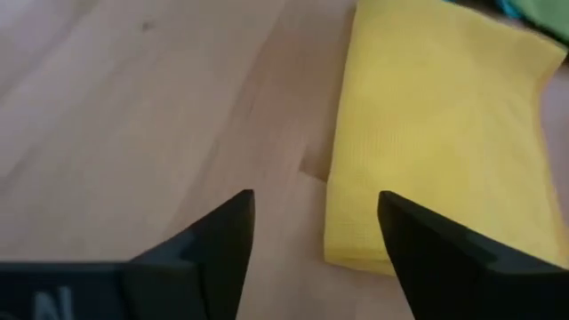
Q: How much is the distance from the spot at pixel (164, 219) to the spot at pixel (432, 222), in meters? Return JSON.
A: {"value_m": 0.106}
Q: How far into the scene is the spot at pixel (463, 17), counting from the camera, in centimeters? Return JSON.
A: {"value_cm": 20.2}
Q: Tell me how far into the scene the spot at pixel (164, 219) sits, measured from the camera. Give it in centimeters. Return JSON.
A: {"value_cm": 12.7}
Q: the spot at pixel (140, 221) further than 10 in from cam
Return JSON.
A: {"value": false}
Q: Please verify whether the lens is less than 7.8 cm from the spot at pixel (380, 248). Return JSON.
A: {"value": false}
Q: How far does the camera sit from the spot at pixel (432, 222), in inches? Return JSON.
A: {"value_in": 3.0}
